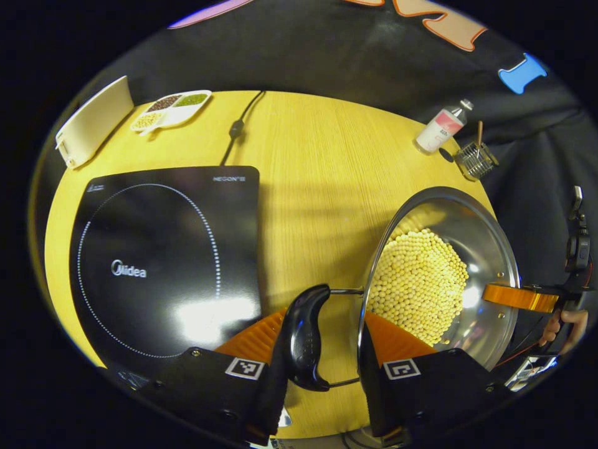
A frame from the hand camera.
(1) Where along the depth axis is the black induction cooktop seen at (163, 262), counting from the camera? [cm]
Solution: Approx. 15.0 cm
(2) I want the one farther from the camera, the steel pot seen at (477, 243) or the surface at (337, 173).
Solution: The surface at (337, 173)
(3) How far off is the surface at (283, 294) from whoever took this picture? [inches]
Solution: Approx. 8.1 in
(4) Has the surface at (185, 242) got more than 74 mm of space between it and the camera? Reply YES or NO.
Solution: YES
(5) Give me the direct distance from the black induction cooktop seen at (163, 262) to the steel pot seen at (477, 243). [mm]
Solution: Approx. 356 mm
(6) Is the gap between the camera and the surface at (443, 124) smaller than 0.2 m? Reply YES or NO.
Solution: NO
